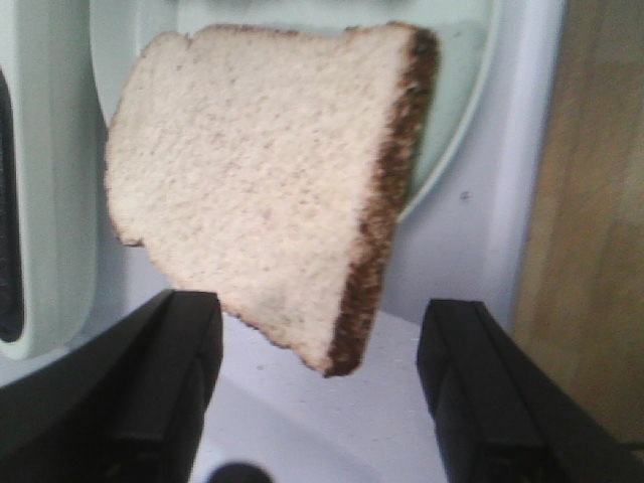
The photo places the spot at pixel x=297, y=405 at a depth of 219 mm.
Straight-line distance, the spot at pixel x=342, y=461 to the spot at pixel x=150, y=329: 145 mm.
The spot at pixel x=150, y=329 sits 95 mm from the camera.
